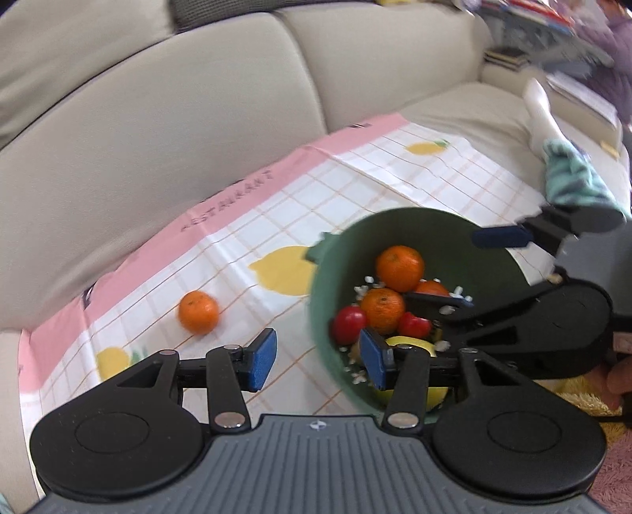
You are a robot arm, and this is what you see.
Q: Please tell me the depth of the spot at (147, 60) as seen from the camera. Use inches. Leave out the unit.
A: 13.2
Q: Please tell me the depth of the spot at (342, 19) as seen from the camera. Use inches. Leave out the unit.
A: 18.9
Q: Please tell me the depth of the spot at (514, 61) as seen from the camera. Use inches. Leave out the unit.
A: 28.0
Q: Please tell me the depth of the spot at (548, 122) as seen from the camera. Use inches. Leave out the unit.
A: 17.4
